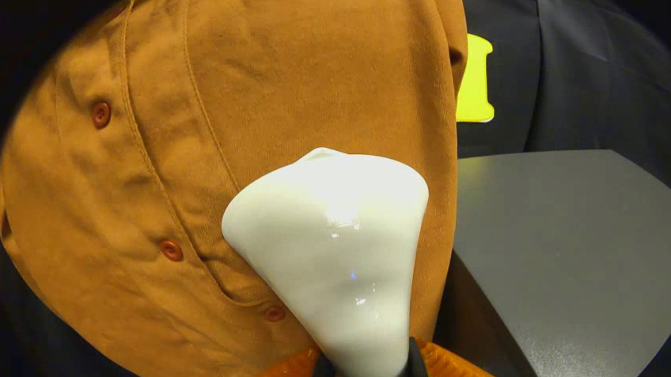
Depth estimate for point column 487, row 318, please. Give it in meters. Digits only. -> 0.12
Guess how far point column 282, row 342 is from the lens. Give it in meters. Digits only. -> 0.15
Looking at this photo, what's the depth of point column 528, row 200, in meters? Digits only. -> 0.19
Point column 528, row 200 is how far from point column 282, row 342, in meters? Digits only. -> 0.25
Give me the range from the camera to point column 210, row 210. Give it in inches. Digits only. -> 5
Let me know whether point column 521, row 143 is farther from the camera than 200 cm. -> Nope
